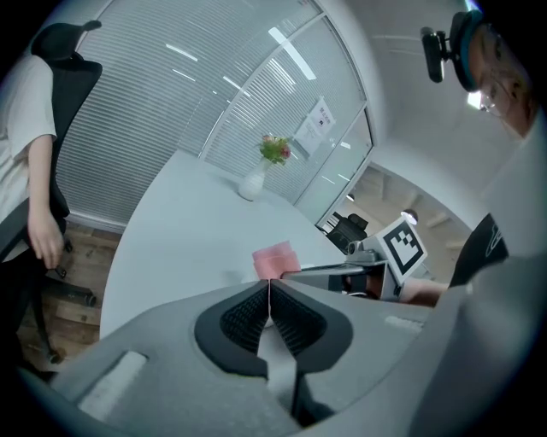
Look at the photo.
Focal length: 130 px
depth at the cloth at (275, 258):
7.0 inches
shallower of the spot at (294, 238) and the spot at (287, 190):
the spot at (294, 238)
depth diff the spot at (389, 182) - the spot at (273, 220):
112.2 inches
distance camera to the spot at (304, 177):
54.5 inches
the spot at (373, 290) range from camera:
4.6 inches
